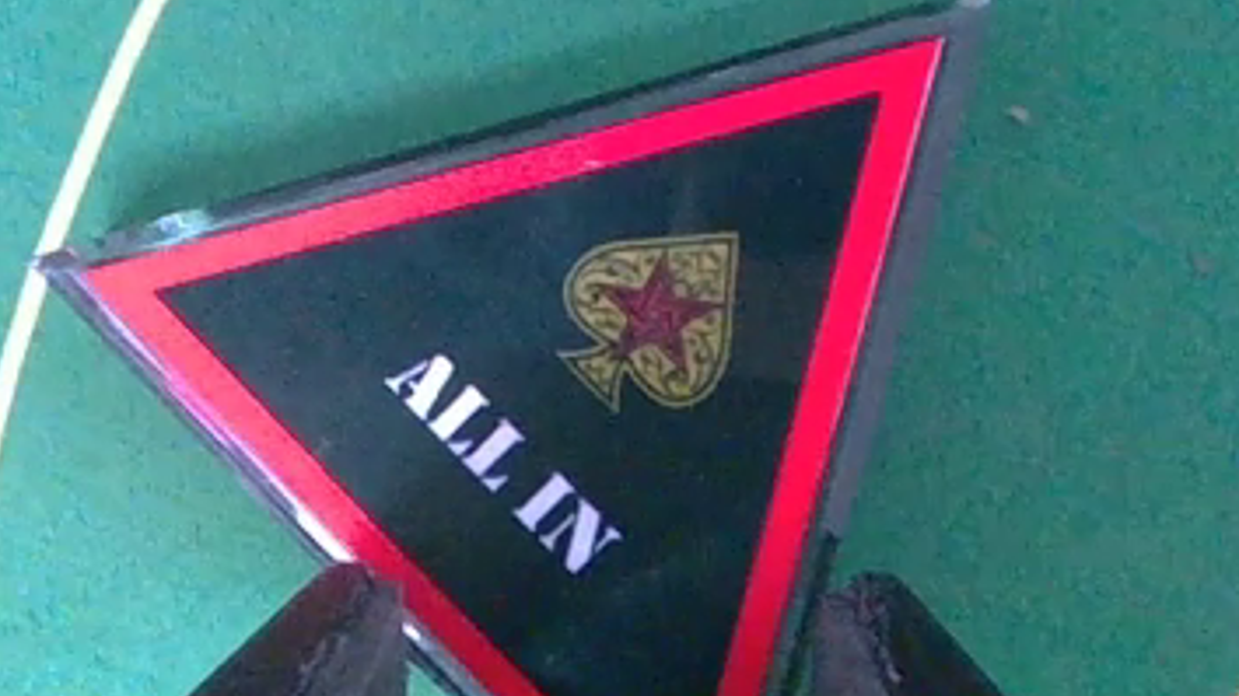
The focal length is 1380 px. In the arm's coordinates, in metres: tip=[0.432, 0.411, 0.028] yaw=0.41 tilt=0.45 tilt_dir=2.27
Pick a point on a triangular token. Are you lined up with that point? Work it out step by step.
Triangular token: pixel (547, 368)
Spot straight below the gripper: (622, 644)
Gap right in the image ≈ -0.005 m
Gap up in the image ≈ 0.019 m
Image right, in the arm's axes = (cos(yaw), sin(yaw)) = (cos(0.41), sin(0.41)) = (0.917, 0.399)
Image up, in the arm's axes = (-sin(yaw), cos(yaw)) = (-0.399, 0.917)
Move = gap right × image right + gap up × image up = -0.005 × (0.917, 0.399) + 0.019 × (-0.399, 0.917) = (-0.012, 0.015) m
New position = tip + move = (0.432, 0.411) + (-0.012, 0.015) = (0.420, 0.426) m
Length of the move = √((-0.012)² + 0.015²) = 0.019 m
Lined up (within 0.02 m)? 0.019 < 0.02, so yes
